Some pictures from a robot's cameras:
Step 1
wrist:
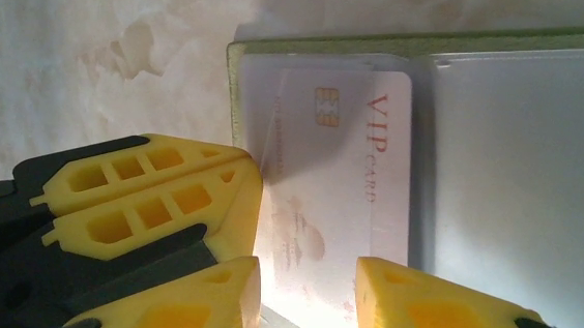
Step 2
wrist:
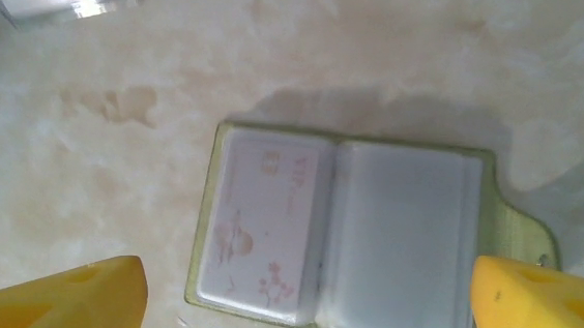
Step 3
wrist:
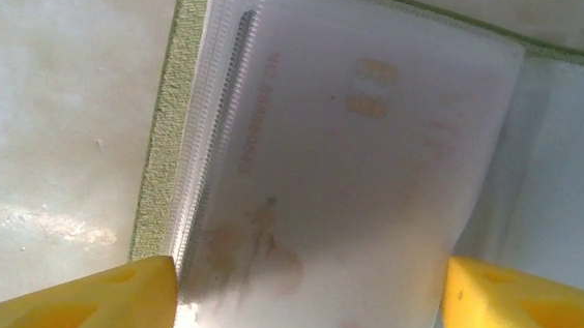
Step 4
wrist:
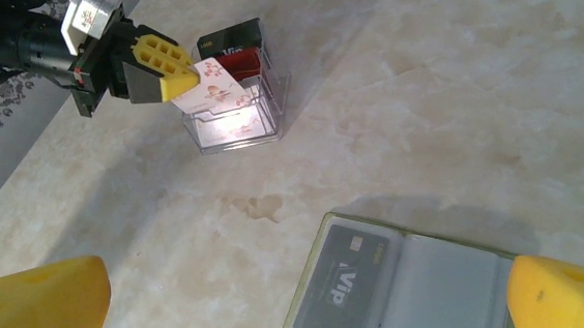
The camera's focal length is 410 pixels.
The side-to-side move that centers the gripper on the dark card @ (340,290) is 25 mm to the right.
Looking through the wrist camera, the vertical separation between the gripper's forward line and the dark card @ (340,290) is 171 mm down.
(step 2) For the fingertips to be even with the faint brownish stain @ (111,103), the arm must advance 182 mm.
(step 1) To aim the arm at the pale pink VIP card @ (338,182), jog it 9 mm to the right and 1 mm up.
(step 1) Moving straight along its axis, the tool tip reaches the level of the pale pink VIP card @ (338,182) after 36 mm.
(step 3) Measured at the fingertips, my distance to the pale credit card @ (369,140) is 35 mm.
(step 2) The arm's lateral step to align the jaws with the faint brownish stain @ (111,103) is 130 mm to the left.
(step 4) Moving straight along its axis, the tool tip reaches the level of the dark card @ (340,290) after 150 mm.
